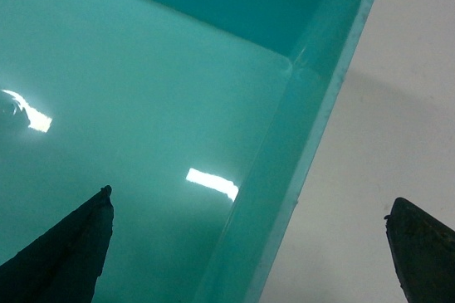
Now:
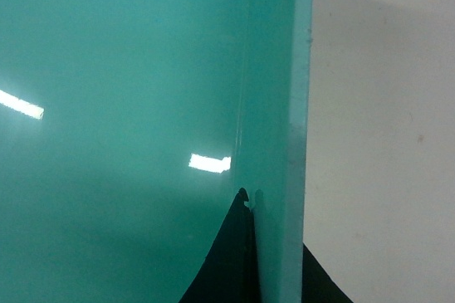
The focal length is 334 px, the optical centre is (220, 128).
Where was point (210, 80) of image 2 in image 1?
[210, 146]
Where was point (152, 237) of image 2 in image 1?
[151, 284]
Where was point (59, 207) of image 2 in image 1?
hidden
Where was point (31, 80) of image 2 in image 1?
[54, 136]
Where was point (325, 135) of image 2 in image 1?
[306, 202]
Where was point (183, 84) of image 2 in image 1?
[187, 148]
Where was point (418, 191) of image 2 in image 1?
[385, 256]
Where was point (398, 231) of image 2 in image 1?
[365, 291]
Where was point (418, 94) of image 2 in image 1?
[389, 168]
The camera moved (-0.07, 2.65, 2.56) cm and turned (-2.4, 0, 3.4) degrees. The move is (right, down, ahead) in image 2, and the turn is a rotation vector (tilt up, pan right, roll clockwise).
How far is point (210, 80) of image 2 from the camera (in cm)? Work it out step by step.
Match in image 1: (210, 146)
Lens distortion: small
Without the rotation = (210, 146) rotated by (2.4, 0, -3.4) degrees = (211, 133)
Shift in y = 133 - 80 = 53 px
Pixels from centre = 133 - 128 = 5 px
Depth = (focal length × move down - pixels from centre × move ahead) / shift = (334 × 2.65 - 5 × 2.56) / 53 = (885.1 - 12.8) / 53 = 872.3 / 53 = 16.5 cm
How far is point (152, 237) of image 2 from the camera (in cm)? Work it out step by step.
Match in image 1: (151, 284)
Lens distortion: small
Without the rotation = (151, 284) rotated by (2.4, 0, -3.4) degrees = (161, 271)
Shift in y = 271 - 237 = 34 px
Pixels from centre = 271 - 128 = 143 px
Depth = (focal length × move down - pixels from centre × move ahead) / shift = (334 × 2.65 - 143 × 2.56) / 34 = (885.1 - 366.08) / 34 = 519.02 / 34 = 15.3 cm
